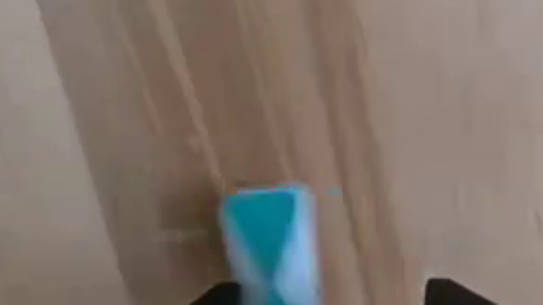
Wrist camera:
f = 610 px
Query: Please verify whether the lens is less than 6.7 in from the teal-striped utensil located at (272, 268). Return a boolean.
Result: True
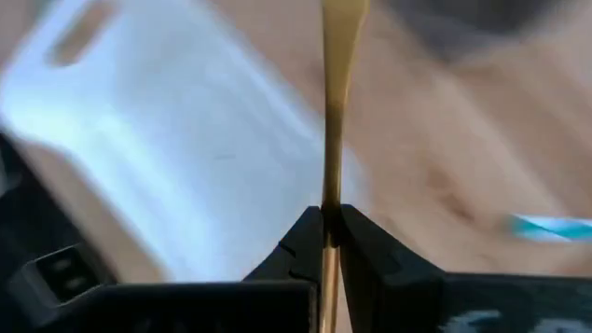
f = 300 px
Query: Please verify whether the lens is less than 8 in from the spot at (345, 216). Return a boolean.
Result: True
